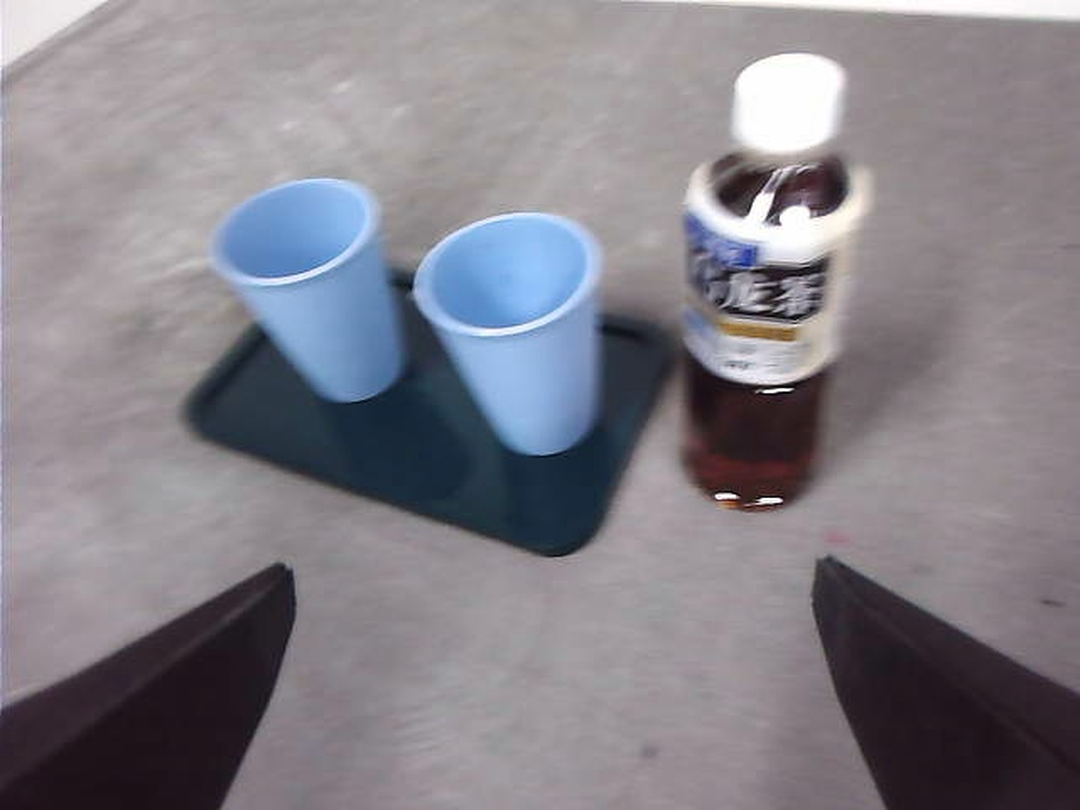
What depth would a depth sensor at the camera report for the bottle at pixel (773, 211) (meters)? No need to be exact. Somewhere near 0.24 meters.
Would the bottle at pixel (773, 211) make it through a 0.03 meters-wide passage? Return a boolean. False
